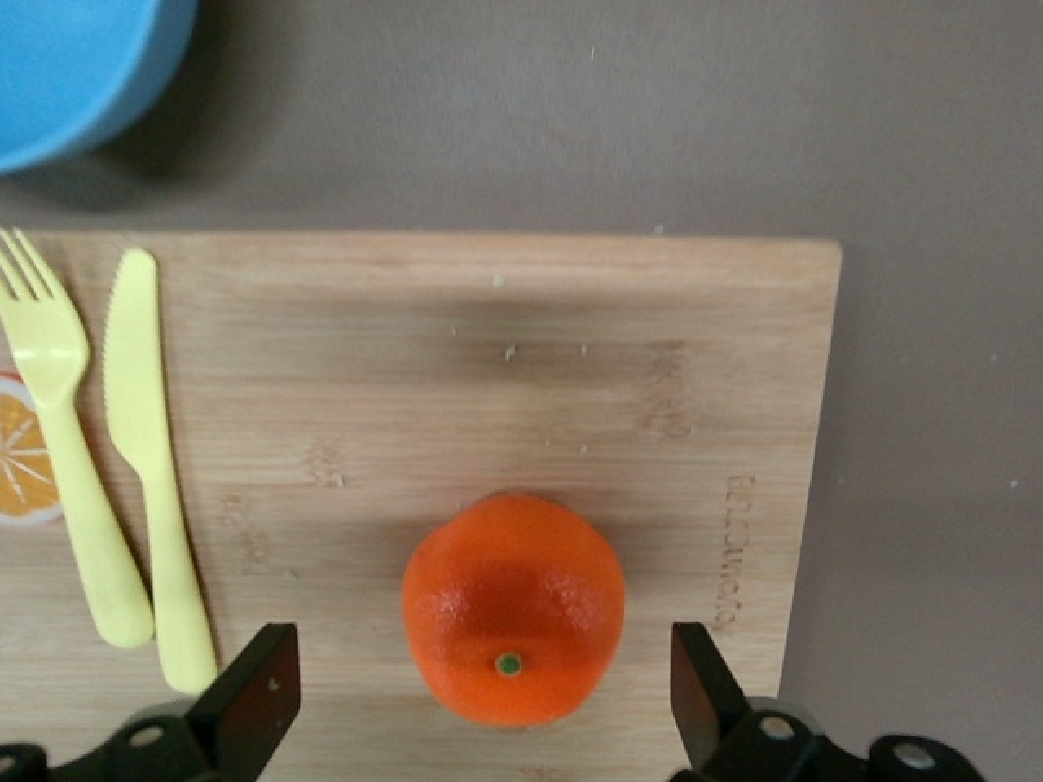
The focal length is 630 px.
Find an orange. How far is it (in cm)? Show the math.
Location: (512, 608)
Edges: (513, 494), (513, 725)
Span in pixels = 725 - 494 = 231 px
Actual span ~ 7.3 cm
Distance = focal length * actual span / span in pixels = 630 * 7.3 / 231 = 19.9 cm
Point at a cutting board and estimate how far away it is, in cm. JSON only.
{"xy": [488, 393], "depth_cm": 22.4}
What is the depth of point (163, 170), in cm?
21.5
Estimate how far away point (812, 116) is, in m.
0.211
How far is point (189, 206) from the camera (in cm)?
21.8
